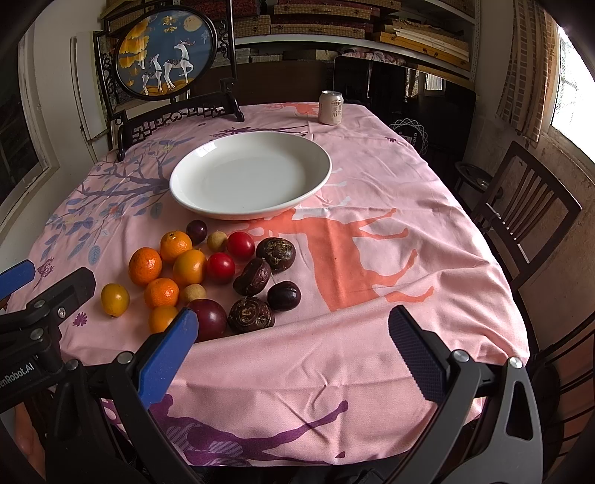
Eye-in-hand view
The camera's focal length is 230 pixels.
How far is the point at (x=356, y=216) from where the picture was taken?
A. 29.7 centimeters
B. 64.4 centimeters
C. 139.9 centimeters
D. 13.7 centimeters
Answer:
A
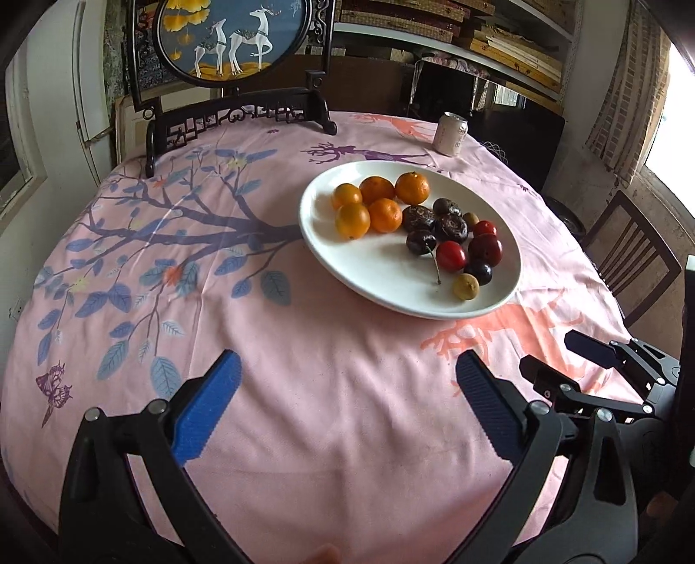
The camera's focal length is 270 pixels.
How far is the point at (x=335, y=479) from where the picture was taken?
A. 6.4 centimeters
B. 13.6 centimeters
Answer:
B
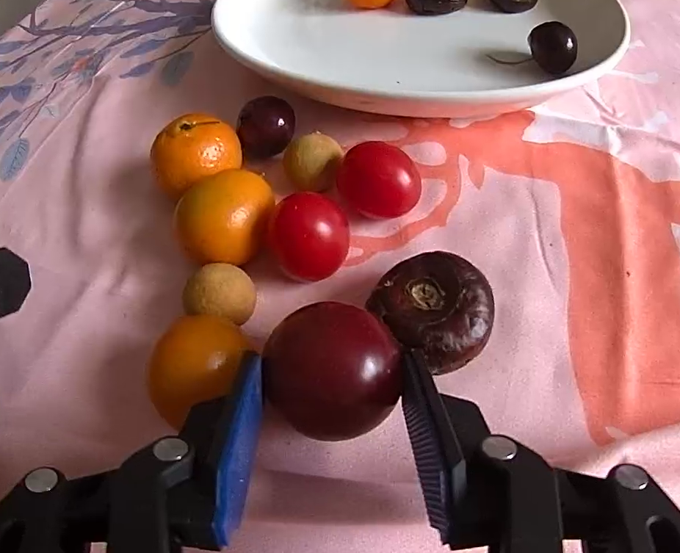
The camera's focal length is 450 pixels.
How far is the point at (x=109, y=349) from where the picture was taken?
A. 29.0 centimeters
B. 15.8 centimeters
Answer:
B
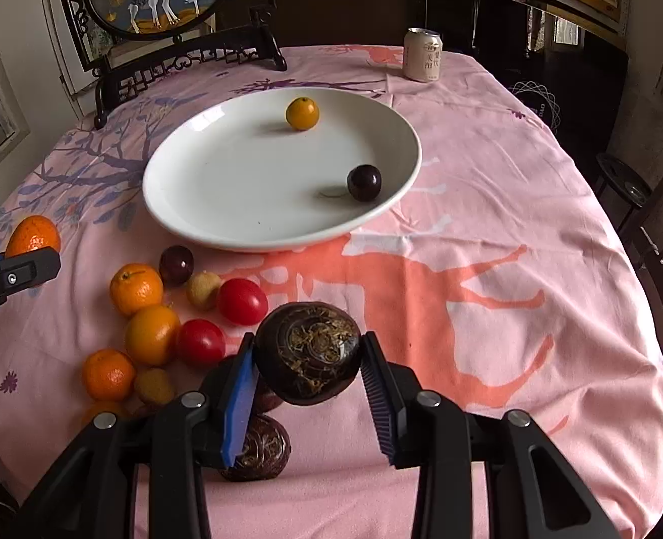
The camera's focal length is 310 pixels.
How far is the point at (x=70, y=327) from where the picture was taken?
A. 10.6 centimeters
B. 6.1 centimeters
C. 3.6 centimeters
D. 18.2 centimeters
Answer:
D
